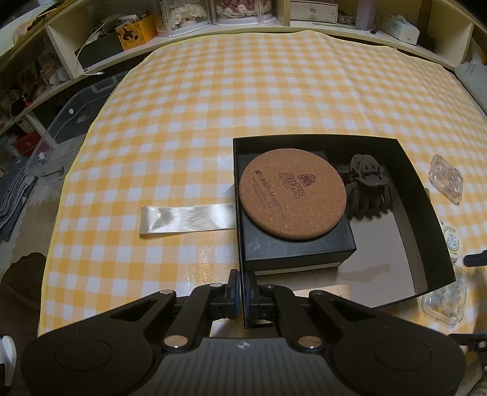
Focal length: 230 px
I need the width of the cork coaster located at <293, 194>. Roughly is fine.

96 mm.

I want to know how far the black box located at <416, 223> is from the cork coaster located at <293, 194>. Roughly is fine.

149 mm.

